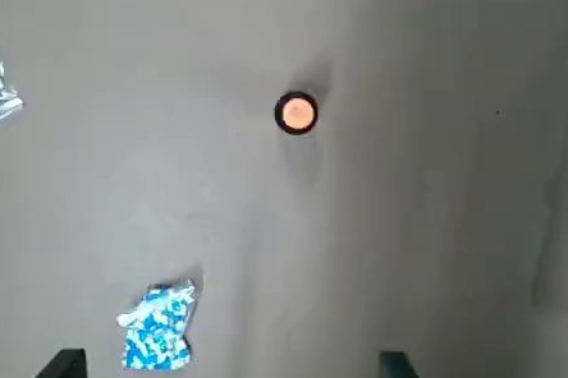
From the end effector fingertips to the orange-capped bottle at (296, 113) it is 35 cm.
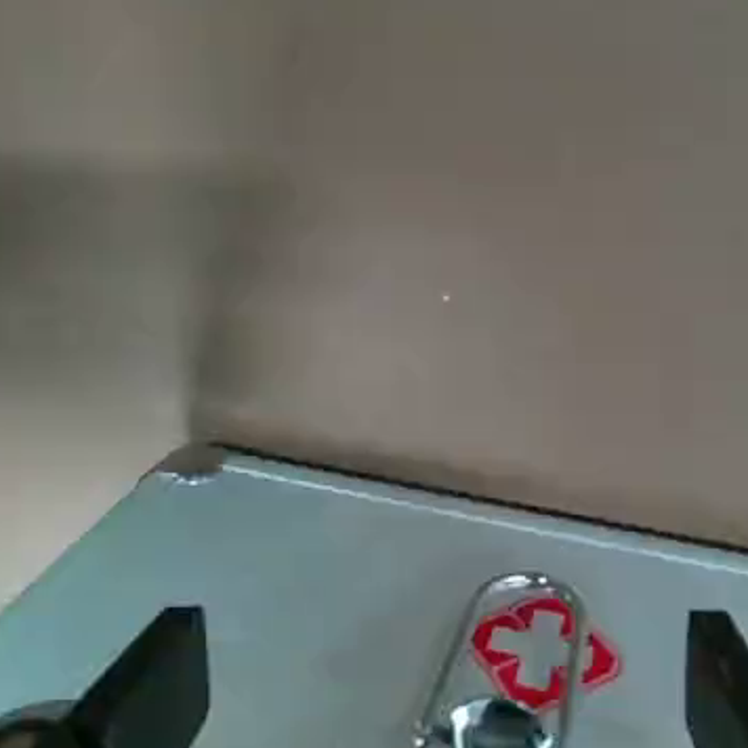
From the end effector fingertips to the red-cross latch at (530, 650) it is 4 cm.
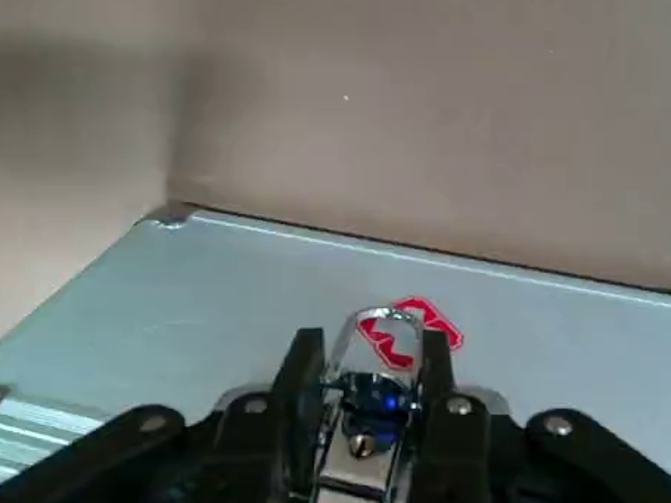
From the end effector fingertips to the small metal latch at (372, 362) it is 2 cm.
